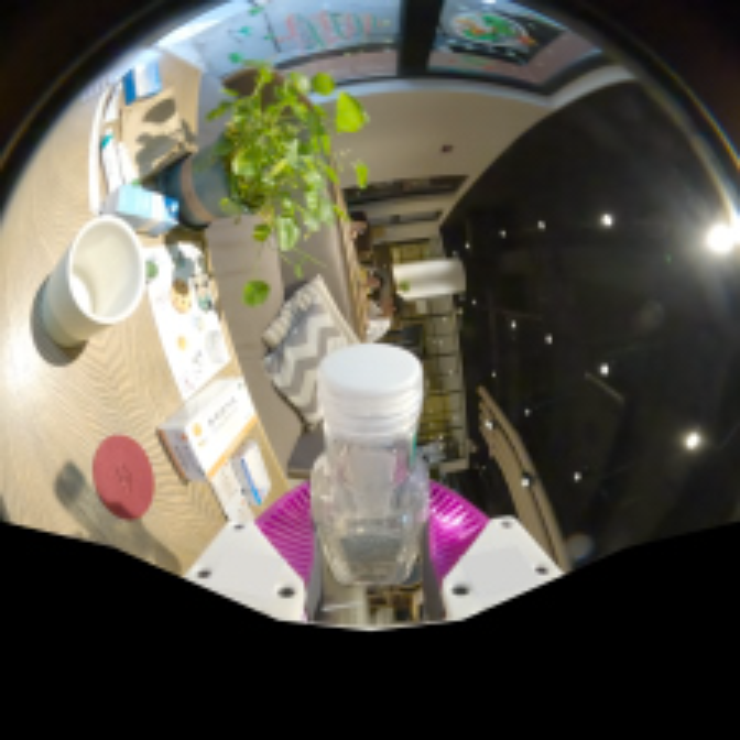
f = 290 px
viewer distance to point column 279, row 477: 0.57 metres.
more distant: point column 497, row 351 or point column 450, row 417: Point column 450, row 417.
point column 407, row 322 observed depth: 6.11 metres.
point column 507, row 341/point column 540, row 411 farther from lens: Point column 507, row 341.
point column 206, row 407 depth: 0.30 metres.
